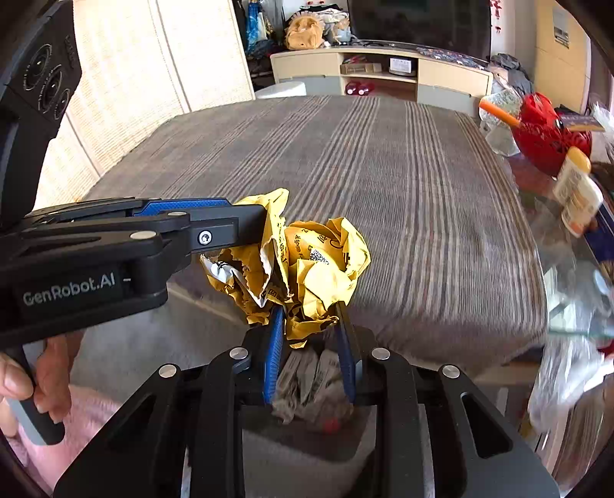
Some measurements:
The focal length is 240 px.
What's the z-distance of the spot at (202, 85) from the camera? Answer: approx. 80.3 centimetres
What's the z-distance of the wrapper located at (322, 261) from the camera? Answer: approx. 10.5 centimetres
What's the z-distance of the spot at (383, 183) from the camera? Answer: approx. 27.5 centimetres
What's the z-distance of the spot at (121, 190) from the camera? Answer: approx. 40.5 centimetres
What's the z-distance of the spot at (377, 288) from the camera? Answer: approx. 19.3 centimetres
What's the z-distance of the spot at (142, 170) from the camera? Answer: approx. 43.9 centimetres
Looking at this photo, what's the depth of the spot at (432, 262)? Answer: approx. 19.8 centimetres
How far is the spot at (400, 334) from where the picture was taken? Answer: approx. 16.6 centimetres
